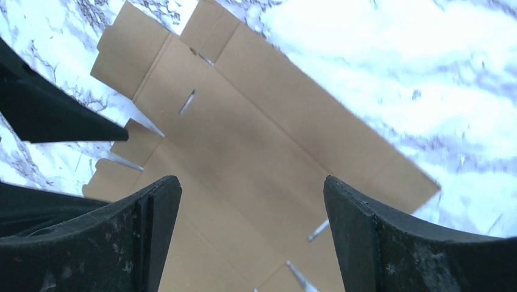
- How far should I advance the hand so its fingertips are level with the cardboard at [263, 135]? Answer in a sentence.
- For the fingertips to be even with the cardboard at [263, 135], the arm must advance 8.4 cm.
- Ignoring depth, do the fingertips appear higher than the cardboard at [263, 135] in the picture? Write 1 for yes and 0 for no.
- 0.
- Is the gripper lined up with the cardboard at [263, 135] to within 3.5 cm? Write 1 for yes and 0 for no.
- 0
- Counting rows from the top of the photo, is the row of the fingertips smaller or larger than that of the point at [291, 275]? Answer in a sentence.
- The row number is smaller for the fingertips.
